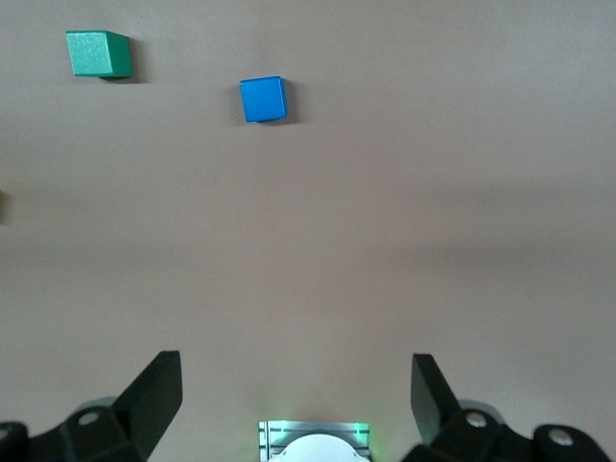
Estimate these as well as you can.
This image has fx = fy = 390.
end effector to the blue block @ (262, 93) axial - 33.5 centimetres
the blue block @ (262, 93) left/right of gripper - left
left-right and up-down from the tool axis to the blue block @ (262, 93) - left by 6.5 centimetres, up by 17.5 centimetres
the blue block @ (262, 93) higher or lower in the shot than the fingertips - higher
